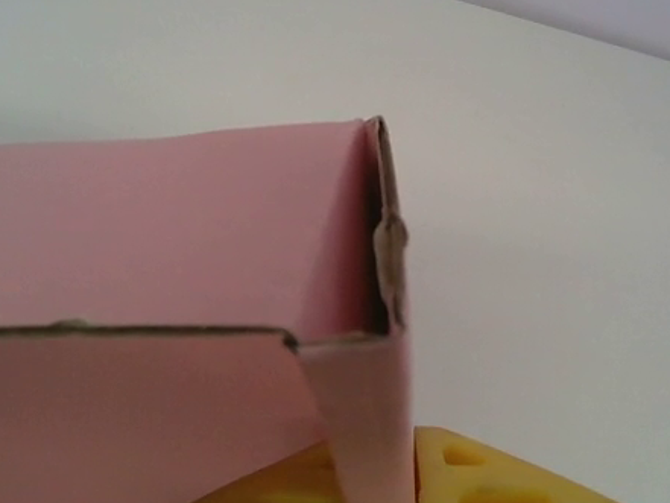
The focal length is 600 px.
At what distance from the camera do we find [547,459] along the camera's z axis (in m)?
0.26

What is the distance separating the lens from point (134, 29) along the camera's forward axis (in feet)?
1.27

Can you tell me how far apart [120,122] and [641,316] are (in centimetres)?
31.0

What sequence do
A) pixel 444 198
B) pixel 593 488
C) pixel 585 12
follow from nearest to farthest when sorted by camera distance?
1. pixel 593 488
2. pixel 444 198
3. pixel 585 12

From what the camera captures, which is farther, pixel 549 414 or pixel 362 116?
pixel 362 116

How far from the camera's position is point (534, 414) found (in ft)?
0.90

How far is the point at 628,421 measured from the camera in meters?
0.28

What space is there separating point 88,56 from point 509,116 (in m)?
0.27

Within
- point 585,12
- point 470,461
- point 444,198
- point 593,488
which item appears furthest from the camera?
point 585,12

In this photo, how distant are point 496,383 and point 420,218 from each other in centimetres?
10.2

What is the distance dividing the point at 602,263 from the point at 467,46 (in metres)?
0.20

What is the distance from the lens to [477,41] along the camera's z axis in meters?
0.44

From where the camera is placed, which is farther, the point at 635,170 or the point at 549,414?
the point at 635,170

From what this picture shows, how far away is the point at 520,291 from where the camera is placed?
31.3cm

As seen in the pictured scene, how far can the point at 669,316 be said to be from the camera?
318mm

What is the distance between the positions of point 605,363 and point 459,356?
7.9 centimetres

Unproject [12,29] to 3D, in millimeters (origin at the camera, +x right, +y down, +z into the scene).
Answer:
(-195, -135, 371)

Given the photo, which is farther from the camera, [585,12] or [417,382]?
[585,12]

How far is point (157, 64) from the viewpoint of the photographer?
0.37 m

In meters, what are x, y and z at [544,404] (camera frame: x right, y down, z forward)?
(0.100, 0.073, 0.277)

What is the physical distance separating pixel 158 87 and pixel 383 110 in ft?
0.45

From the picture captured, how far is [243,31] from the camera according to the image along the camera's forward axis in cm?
40.5

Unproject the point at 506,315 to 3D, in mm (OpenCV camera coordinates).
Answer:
(89, 33, 303)
